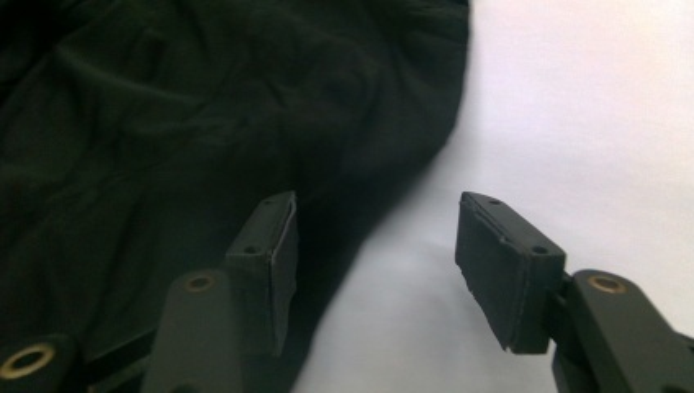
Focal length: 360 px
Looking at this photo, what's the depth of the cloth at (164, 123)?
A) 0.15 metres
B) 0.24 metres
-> A) 0.15 metres
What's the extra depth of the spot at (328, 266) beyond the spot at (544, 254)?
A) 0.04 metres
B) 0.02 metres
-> A) 0.04 metres
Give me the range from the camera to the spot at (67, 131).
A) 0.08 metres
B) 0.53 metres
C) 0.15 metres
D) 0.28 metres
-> C) 0.15 metres
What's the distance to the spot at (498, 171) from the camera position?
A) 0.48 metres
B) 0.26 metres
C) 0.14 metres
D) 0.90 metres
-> C) 0.14 metres
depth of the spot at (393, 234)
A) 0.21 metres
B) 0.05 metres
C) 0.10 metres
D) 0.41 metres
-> C) 0.10 metres
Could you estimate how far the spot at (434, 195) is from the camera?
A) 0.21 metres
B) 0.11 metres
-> B) 0.11 metres
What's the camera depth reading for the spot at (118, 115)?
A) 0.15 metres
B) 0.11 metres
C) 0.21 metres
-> A) 0.15 metres
